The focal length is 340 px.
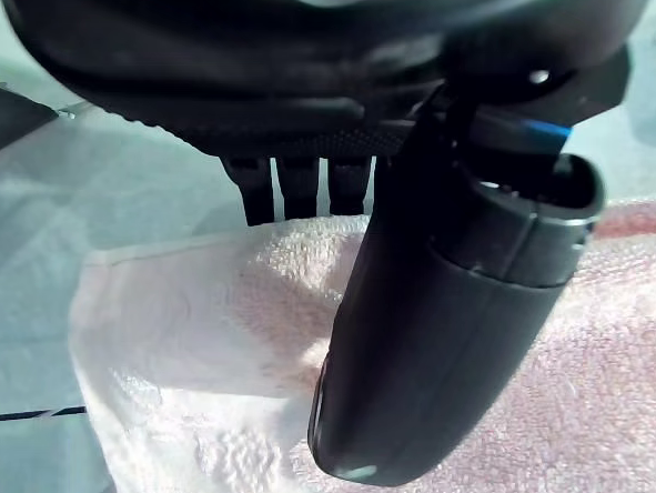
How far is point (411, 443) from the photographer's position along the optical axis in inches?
2.92

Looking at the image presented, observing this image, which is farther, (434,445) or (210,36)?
(434,445)

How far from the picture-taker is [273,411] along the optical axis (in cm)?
13.8

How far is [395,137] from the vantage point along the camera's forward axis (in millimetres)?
66

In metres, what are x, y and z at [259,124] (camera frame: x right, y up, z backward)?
(-0.013, 0.023, -0.064)

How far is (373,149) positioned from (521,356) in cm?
5.3

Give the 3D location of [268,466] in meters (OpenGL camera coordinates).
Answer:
(-0.024, -0.087, -0.132)

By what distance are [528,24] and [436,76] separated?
1.3 cm

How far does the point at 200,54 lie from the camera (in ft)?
0.158

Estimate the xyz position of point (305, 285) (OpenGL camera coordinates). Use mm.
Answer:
(-8, -15, -130)

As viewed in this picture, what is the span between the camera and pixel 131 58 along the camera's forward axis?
49mm

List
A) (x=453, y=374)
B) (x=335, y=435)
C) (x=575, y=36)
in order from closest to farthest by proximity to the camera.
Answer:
1. (x=575, y=36)
2. (x=453, y=374)
3. (x=335, y=435)

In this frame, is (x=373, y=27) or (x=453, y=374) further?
(x=453, y=374)

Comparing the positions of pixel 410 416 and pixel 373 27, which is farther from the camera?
pixel 410 416

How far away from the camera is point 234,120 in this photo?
6.3 centimetres

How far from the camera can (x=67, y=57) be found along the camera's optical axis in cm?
5.0

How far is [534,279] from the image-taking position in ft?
0.164

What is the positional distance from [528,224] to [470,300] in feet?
0.051

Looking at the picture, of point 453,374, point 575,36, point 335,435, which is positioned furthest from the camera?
point 335,435

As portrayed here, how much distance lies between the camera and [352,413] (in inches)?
3.00

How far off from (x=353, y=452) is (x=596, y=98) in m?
0.086
